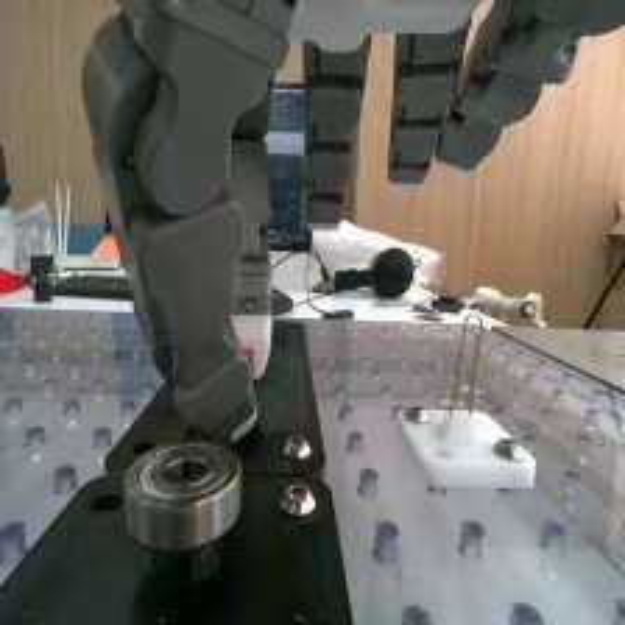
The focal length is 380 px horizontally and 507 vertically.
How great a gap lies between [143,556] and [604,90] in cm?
340.2

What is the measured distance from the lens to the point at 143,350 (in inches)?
9.78

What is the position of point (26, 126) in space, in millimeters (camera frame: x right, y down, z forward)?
(-1892, -906, 2473)

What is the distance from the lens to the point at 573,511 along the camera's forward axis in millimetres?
118

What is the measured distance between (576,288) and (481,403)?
3090mm

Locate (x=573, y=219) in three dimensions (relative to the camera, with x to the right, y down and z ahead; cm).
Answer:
(179.8, -48.7, 265.5)

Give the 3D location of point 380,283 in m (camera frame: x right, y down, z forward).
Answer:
(0.156, -0.051, 0.932)

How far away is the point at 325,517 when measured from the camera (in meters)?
0.097

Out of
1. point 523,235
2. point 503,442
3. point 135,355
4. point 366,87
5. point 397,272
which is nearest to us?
point 503,442

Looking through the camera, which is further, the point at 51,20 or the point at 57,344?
the point at 51,20

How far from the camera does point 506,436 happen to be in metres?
0.141

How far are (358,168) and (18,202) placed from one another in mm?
2236

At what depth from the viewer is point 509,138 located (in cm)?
253.7

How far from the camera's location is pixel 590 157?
8.589 feet

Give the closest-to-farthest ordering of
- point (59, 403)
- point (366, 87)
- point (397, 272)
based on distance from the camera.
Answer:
point (59, 403) < point (397, 272) < point (366, 87)

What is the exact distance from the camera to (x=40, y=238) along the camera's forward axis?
1.008m

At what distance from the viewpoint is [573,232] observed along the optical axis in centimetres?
266.6

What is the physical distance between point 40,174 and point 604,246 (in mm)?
3883

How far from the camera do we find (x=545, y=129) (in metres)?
2.565

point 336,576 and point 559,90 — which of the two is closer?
point 336,576

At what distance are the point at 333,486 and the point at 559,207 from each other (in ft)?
10.087

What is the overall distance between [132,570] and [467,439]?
0.366 ft

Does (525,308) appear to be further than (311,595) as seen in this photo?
Yes
